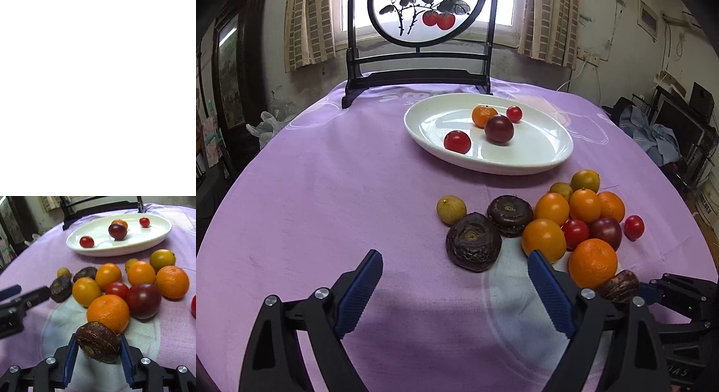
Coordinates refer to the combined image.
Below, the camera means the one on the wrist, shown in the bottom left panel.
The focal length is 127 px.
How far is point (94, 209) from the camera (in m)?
0.439
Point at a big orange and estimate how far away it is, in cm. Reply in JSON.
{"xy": [107, 313], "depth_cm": 11.8}
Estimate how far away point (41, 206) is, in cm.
89.0
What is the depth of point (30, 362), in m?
0.142
